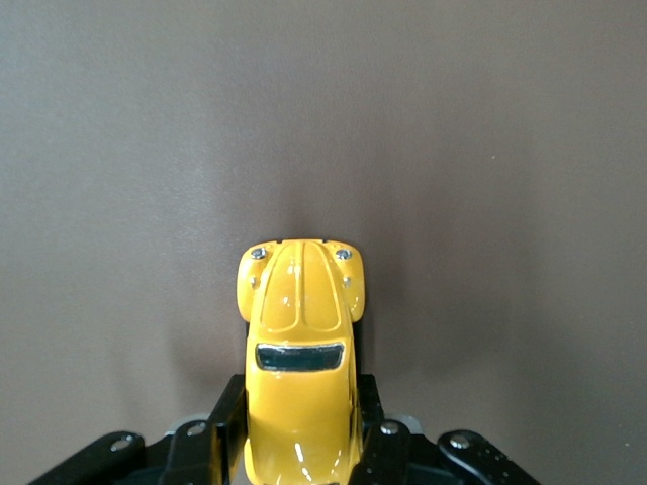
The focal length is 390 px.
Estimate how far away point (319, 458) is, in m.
0.126
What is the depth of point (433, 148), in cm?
16.2
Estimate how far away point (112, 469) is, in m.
0.099
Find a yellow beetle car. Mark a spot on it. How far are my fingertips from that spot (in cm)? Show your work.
Where the fingertips would meet: at (302, 394), depth ≈ 16.4 cm
Yellow beetle car: at (299, 354), depth ≈ 12.6 cm
Ahead = object depth - fingertip depth = 12.6 - 16.4 = -3.8 cm
Right of the fingertips ≈ 0.2 cm
Down from the fingertips ≈ -2.8 cm
Total distance = √(ahead² + right² + down²) = √((-3.8)² + 0.2² + (-2.8)²) = 4.7 cm
